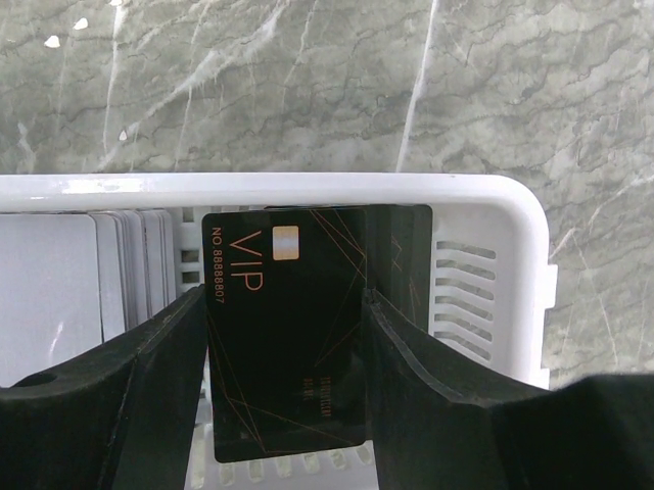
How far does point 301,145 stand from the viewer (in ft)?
0.53

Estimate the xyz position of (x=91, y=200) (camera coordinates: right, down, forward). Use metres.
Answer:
(-0.061, -0.012, 0.111)

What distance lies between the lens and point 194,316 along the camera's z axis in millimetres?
117

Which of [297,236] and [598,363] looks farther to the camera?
[598,363]

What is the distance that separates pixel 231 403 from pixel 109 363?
0.253ft

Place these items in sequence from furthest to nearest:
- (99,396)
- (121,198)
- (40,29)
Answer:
(40,29) > (121,198) > (99,396)

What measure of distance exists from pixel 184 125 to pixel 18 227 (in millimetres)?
61

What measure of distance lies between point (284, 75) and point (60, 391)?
127mm

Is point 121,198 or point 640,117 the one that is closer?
point 121,198

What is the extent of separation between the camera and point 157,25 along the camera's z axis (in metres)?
0.14

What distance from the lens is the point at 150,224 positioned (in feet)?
0.46

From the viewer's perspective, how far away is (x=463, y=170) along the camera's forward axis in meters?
0.18

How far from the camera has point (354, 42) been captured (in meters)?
0.16

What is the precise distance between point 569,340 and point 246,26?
0.612ft

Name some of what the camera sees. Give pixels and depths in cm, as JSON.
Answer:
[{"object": "black VIP card", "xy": [288, 357], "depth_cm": 15.4}, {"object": "white basket", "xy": [513, 204], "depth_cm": 13.5}]

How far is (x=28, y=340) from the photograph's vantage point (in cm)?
12.6

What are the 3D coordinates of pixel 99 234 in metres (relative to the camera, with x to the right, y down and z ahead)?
(-0.068, -0.003, 0.128)

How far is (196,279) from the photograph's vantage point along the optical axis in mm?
154
